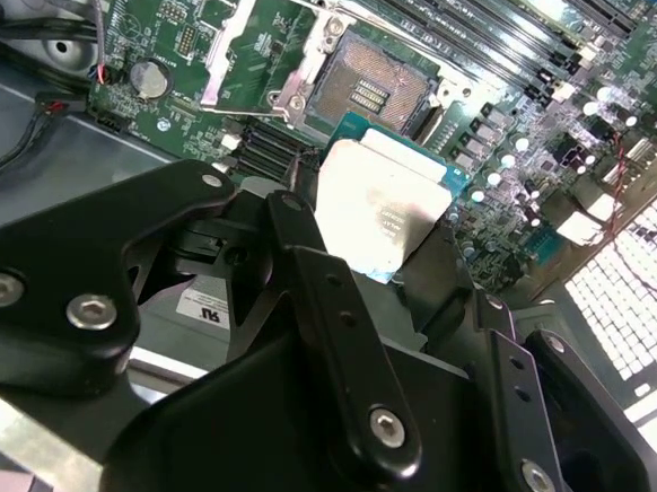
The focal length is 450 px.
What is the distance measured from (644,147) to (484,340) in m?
0.224

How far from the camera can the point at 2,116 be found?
23.5 centimetres

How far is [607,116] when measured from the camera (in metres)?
0.255

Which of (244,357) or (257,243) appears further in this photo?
(257,243)

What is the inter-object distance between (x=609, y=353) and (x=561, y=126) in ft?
0.431

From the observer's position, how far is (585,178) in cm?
27.4

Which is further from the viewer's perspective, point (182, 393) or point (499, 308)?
point (499, 308)

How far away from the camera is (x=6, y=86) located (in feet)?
0.832

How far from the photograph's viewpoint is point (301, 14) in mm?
230

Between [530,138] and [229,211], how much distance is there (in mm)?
222

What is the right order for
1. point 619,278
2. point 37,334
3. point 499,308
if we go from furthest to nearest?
1. point 619,278
2. point 499,308
3. point 37,334

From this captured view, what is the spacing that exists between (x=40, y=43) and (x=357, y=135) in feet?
0.759

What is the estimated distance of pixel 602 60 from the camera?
0.778 ft

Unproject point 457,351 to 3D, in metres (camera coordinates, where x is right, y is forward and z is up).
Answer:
(0.031, 0.108, -0.025)

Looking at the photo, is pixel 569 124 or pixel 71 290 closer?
pixel 71 290

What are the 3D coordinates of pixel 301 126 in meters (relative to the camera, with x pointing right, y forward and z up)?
(-0.016, 0.264, 0.071)

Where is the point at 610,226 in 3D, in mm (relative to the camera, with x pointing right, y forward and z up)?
(170, 264, 12)

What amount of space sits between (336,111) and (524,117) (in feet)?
0.362

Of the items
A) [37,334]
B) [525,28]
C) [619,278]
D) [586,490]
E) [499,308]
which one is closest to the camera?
[37,334]

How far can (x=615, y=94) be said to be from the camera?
24.7cm

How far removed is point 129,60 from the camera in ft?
0.809

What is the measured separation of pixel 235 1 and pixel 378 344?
0.216 meters

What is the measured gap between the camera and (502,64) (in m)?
0.239
